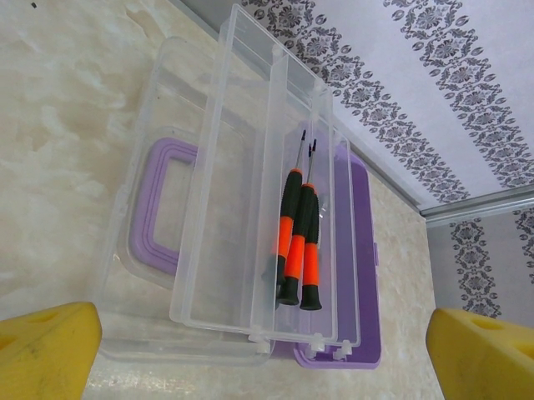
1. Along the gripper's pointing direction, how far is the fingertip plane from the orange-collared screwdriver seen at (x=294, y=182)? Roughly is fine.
17 cm.
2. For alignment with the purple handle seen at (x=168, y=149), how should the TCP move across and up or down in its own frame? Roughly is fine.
9 cm left, 2 cm down.
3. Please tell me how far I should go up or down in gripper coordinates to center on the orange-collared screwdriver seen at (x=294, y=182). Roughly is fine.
3 cm down.
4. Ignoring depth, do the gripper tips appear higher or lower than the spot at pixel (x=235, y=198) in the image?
Lower.
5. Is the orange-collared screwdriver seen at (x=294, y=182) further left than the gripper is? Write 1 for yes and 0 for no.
0
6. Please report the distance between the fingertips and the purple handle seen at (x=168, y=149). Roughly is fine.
26 cm.
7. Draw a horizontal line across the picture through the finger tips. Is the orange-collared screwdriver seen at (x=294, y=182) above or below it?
Above.
